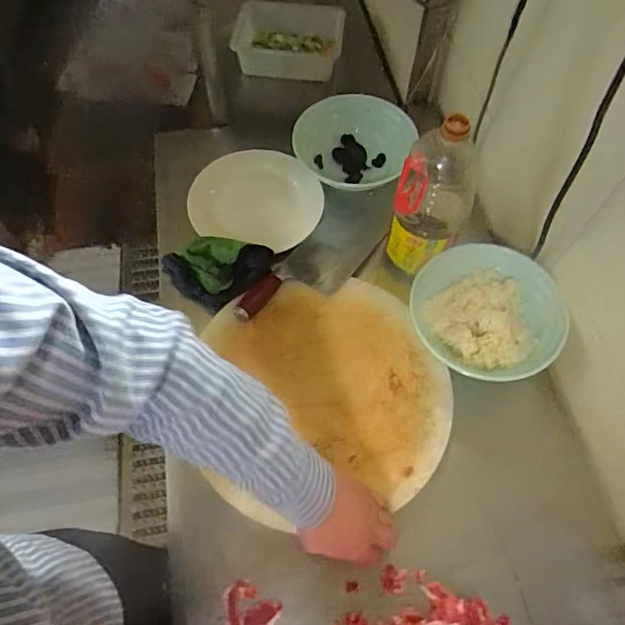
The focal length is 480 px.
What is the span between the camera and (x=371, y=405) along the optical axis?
698 millimetres

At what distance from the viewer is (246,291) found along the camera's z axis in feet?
2.56

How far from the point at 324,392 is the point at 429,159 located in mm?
357

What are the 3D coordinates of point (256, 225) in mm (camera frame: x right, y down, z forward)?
(-99, -155, 862)

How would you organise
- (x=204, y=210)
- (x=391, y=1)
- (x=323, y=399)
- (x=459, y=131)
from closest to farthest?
(x=459, y=131) → (x=323, y=399) → (x=204, y=210) → (x=391, y=1)

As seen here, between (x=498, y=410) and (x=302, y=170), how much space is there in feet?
1.75

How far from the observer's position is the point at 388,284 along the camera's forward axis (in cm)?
86.4

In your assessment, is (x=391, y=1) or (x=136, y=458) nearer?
(x=136, y=458)

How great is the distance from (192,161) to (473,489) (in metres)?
0.82

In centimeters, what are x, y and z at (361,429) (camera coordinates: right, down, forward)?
(6.9, 16.5, 68.0)

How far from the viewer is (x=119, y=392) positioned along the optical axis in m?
0.31

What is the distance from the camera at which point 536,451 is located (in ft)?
2.38

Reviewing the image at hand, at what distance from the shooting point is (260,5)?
4.322 ft

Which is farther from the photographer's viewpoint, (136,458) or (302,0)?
(302,0)

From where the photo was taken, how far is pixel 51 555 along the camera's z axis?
0.48 m

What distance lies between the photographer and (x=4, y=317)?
0.25 meters

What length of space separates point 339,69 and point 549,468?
3.513 ft

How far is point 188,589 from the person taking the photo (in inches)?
25.36

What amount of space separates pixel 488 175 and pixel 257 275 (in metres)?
0.47

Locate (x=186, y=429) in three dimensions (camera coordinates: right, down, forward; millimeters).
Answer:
(-102, 95, 389)

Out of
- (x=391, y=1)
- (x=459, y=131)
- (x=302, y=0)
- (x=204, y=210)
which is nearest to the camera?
(x=459, y=131)

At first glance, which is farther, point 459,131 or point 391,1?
point 391,1

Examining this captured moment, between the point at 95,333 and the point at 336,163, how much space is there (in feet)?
2.45
